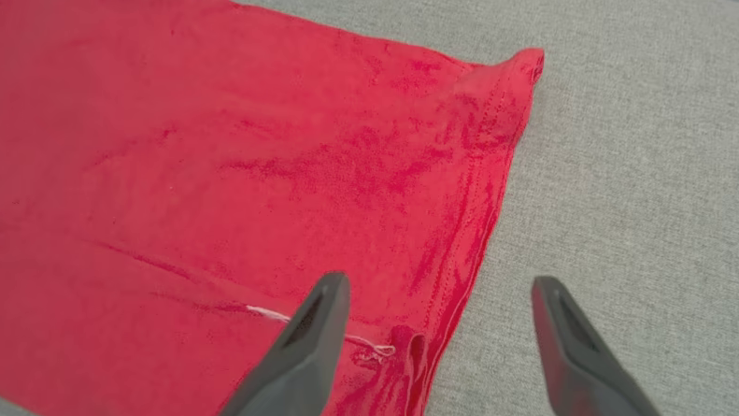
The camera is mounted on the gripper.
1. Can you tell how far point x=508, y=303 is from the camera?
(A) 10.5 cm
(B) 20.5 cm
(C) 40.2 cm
B
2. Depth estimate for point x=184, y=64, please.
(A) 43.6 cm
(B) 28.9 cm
B
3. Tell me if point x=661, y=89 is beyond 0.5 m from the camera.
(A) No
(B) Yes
A
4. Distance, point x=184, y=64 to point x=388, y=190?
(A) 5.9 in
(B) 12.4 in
A
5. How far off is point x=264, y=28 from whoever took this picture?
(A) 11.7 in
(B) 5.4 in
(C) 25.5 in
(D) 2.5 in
A
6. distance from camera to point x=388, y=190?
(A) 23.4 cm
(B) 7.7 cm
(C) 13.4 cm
A
